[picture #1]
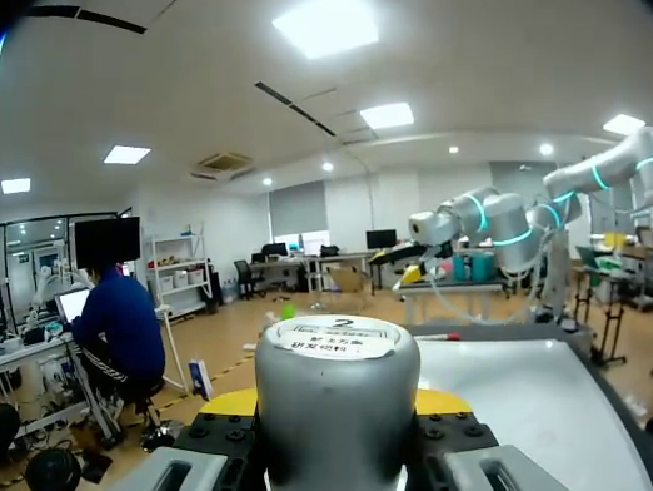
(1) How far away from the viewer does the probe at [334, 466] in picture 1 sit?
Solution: 0.06 m.
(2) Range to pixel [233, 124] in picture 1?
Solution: 2.89 m.
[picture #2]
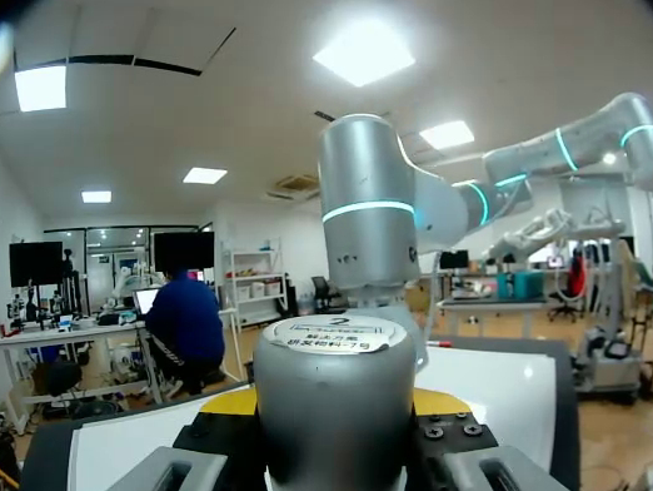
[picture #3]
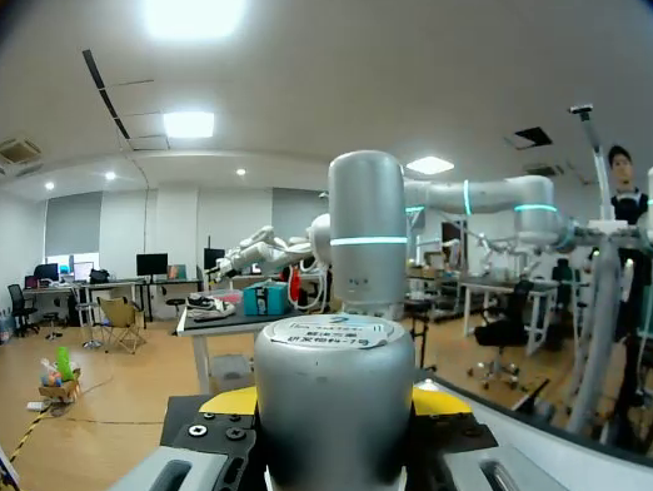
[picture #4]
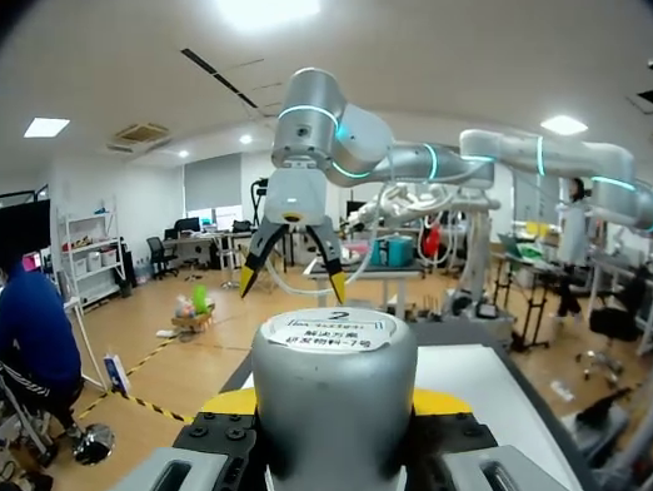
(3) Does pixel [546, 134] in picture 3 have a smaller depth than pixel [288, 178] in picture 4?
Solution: No.
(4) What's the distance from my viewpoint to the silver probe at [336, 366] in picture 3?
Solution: 0.06 m.
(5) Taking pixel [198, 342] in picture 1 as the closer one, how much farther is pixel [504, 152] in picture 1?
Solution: 0.86 m.
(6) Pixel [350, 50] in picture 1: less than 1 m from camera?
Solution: No.
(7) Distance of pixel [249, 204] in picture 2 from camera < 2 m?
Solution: No.
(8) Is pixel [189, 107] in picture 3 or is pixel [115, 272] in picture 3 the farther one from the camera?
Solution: Pixel [115, 272] in picture 3.
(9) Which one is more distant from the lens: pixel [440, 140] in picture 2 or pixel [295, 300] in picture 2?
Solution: Pixel [295, 300] in picture 2.
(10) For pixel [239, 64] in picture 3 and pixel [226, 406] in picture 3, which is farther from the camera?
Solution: Pixel [239, 64] in picture 3.
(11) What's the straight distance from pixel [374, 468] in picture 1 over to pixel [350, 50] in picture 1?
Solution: 2.47 m.
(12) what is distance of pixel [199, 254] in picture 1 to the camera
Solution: 4.78 m.
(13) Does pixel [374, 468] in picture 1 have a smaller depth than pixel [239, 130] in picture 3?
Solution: Yes.
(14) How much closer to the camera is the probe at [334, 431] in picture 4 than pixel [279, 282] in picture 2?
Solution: 5.28 m.
